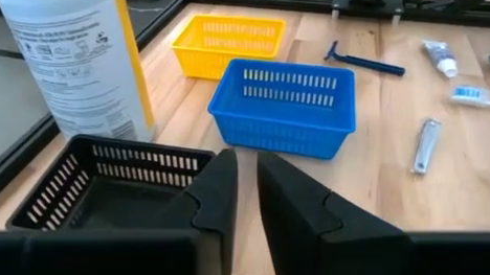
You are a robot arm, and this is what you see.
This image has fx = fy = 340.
In the wrist camera image, the vertical offset of the black tray at (113, 180) from the gripper's pointing line is 0.143 meters down.
With respect to the fingers, the black tray at (113, 180) is located on the left.
The approach depth from the fingertips to the black tray at (113, 180) is about 0.221 meters.
